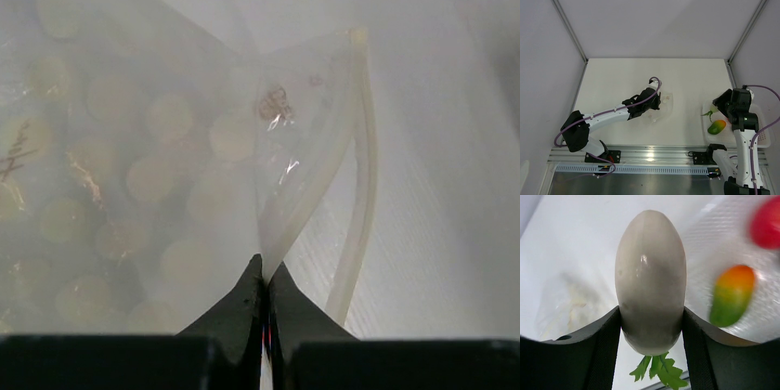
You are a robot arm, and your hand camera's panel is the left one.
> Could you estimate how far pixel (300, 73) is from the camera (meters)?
0.314 m.
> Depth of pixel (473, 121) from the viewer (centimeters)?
Maybe 34.0 cm.
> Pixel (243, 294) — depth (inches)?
That's 4.2 in.
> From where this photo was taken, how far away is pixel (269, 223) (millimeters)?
Close to 289 mm.
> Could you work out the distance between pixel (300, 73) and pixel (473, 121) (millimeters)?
~149 mm
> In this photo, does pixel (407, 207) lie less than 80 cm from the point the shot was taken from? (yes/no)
Yes.
